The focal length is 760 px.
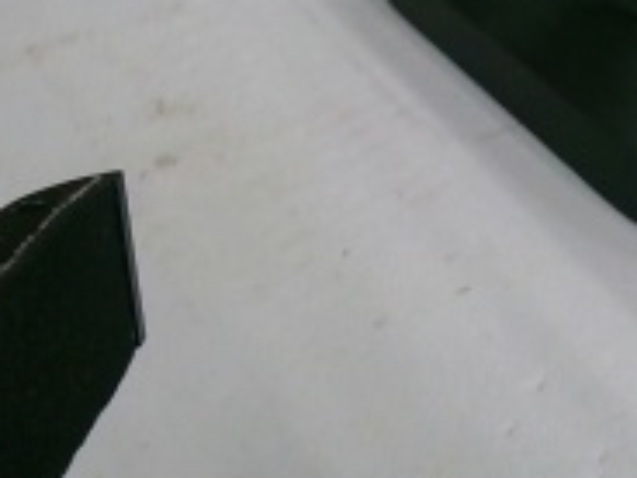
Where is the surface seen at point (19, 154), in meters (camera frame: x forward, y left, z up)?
(0.307, 0.115, 0.034)

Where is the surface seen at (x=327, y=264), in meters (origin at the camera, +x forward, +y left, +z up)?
(0.271, -0.004, -0.009)

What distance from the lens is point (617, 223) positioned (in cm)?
28.2

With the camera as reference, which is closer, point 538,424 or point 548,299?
point 538,424

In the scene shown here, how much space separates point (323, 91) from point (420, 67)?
48 mm

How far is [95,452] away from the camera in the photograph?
0.230 m

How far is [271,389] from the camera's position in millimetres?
241

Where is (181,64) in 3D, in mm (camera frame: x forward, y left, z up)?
(342, 60, 79)

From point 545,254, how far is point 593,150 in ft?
0.156

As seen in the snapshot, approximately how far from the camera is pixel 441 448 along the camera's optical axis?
227mm

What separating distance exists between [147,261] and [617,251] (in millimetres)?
171

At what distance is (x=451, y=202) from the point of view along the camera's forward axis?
0.290 metres

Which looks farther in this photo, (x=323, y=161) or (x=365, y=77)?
(x=365, y=77)

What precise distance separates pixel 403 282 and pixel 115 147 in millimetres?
129

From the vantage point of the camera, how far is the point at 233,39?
1.160 feet

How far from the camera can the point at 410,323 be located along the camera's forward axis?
25.5cm

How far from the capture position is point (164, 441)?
231mm

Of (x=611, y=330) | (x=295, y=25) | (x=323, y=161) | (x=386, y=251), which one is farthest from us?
(x=295, y=25)

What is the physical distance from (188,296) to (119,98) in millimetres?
109

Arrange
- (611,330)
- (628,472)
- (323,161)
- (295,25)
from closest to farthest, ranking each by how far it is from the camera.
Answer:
(628,472) < (611,330) < (323,161) < (295,25)

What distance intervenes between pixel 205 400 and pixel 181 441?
0.014 m

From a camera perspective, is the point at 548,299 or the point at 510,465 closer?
the point at 510,465

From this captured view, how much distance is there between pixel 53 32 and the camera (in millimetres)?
356
